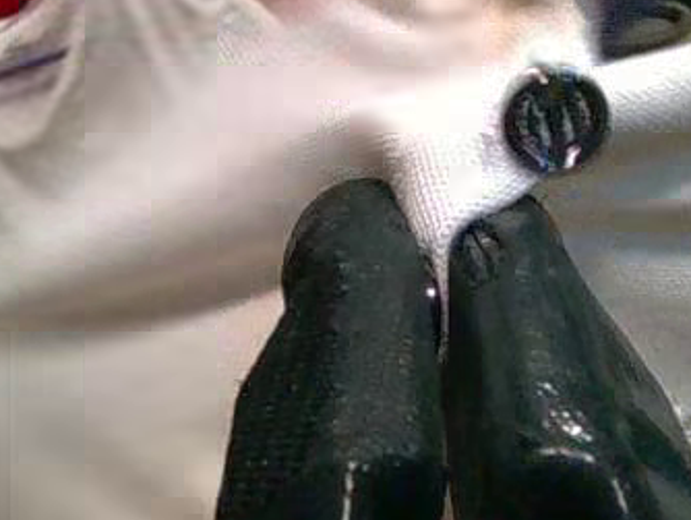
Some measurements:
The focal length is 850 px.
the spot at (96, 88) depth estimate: 0.580m
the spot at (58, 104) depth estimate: 0.584m
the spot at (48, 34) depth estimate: 0.569m
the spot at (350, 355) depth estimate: 0.065m
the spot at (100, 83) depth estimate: 0.578m
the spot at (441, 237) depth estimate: 0.080m
